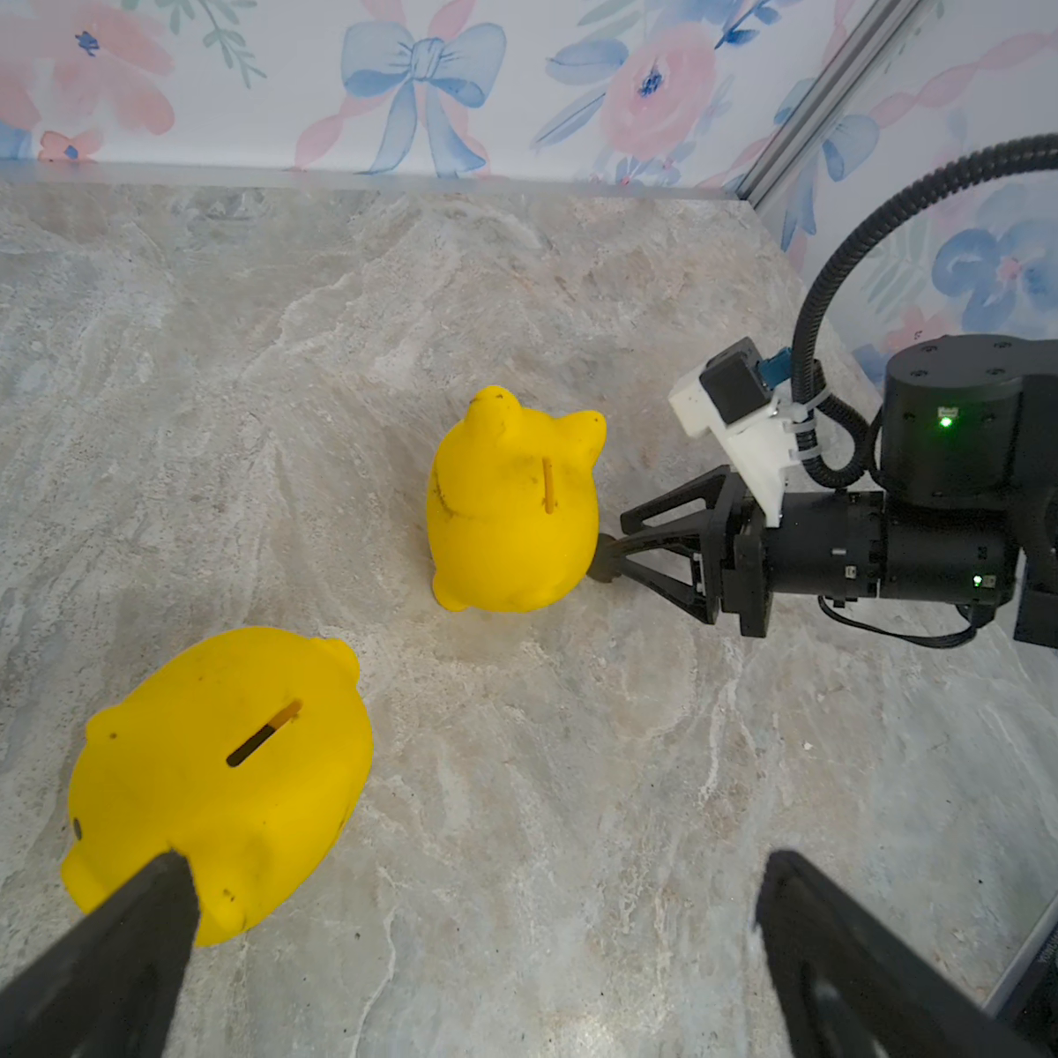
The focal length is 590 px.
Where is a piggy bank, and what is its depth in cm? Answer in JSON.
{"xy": [514, 504], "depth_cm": 30.1}
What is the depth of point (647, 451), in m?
0.49
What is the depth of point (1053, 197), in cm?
55.6
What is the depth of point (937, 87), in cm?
60.8
